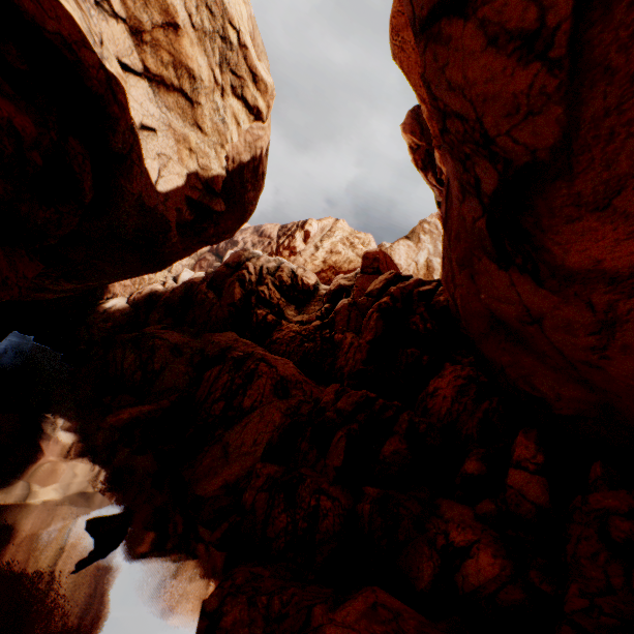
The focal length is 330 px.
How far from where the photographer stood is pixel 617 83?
12.7ft

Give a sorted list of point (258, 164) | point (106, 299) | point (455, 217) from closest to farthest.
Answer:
point (455, 217), point (258, 164), point (106, 299)

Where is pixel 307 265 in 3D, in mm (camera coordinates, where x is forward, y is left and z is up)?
(39702, 1141, 6220)

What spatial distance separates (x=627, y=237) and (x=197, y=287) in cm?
3564

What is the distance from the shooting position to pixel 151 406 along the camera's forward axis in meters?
22.5

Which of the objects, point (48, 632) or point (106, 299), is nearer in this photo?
point (48, 632)

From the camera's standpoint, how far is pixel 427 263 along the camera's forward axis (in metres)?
46.8

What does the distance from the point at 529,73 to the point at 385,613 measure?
1119cm

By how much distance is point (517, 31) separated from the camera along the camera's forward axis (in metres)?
4.15

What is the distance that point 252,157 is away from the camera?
826 inches

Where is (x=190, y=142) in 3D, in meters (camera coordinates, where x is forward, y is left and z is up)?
(17.21, 6.59, 9.13)

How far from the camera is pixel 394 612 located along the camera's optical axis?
27.0 feet

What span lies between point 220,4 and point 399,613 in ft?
76.2

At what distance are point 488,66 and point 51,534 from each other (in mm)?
16467

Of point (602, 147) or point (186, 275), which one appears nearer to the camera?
point (602, 147)

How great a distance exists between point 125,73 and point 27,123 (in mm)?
8093

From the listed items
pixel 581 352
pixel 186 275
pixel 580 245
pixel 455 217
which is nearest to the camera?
pixel 580 245

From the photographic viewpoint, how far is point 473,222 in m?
8.17

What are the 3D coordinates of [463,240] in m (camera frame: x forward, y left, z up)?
(9.00, -3.96, 2.07)

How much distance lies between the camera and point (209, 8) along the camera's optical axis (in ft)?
47.7

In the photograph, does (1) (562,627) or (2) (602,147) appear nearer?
(2) (602,147)

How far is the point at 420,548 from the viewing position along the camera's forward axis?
10.1m

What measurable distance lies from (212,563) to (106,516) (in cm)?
439
